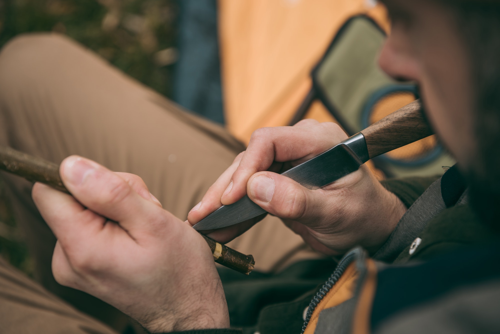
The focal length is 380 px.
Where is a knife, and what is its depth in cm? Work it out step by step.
Pixel: (335, 162)
Opposite edges: (195, 228), (423, 116)
Span in the image = √((423 − 195)² + (228 − 116)²) = 254 px
True span ≈ 15.9 cm
Distance = focal length × true span / span in the image = 380 × 15.9 / 254 = 23.8 cm
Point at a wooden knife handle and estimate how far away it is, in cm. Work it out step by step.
Pixel: (397, 130)
Opposite edges: (366, 145), (423, 116)
Span in the image = √((423 − 366)² + (145 − 116)²) = 64 px
True span ≈ 3.9 cm
Distance = focal length × true span / span in the image = 380 × 3.9 / 64 = 23.2 cm
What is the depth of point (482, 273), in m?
0.144
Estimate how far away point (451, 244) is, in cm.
18.7
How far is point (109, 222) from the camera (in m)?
0.197
